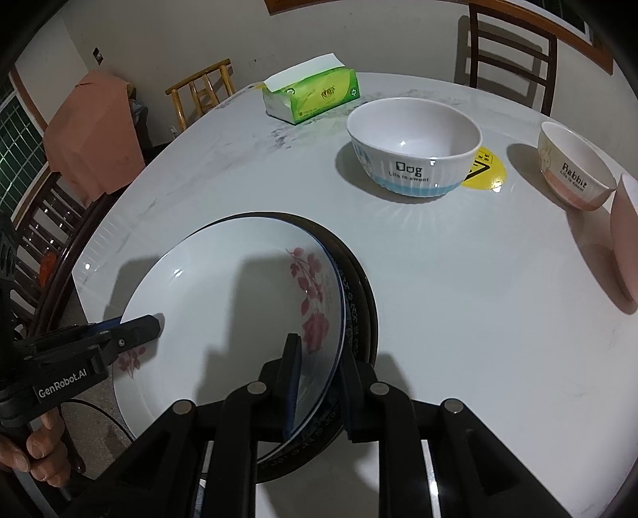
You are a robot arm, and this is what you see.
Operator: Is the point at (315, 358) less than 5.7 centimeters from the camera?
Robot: no
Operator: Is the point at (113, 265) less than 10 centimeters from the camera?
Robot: no
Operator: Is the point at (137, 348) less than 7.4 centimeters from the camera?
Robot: no
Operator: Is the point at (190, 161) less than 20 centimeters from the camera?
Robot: no
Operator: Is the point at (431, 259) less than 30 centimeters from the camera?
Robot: yes
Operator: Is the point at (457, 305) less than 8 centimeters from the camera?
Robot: no
